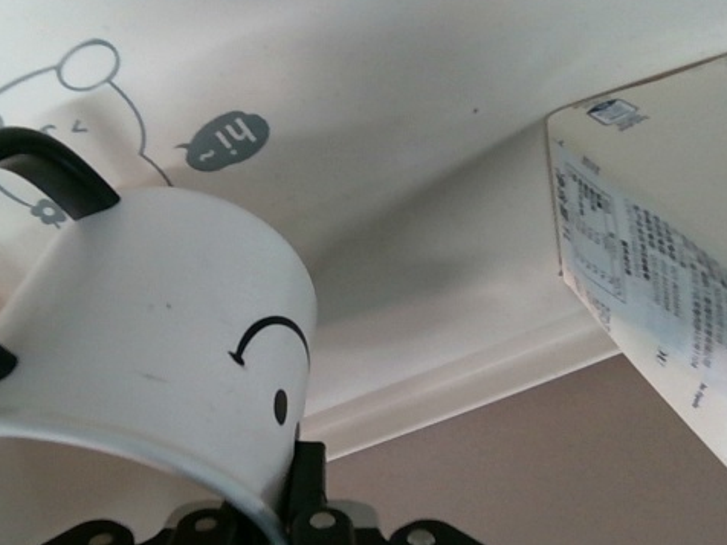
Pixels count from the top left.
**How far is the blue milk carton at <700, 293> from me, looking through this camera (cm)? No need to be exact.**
15

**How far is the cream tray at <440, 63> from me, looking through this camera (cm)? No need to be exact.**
18

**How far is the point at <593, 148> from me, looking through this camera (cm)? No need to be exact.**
17

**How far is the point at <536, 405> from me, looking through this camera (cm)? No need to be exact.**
27

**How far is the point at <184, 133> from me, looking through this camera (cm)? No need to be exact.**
18

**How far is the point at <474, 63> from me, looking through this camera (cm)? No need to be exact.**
18

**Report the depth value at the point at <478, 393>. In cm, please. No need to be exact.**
25

